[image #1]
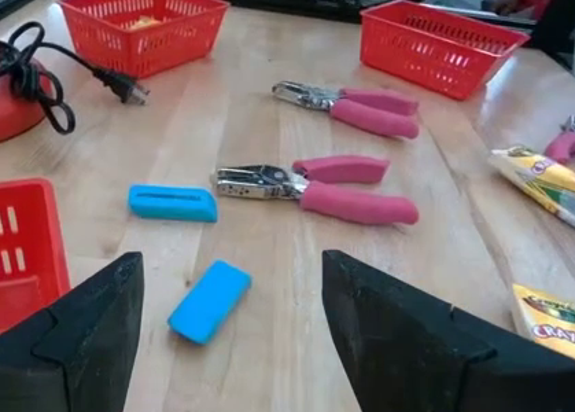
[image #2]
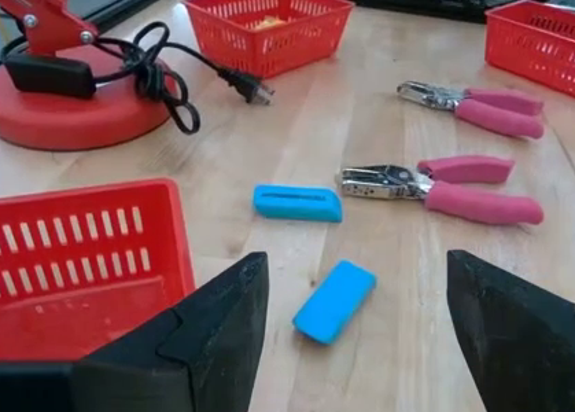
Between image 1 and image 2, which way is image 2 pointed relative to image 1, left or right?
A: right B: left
B
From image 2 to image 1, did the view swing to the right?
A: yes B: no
A
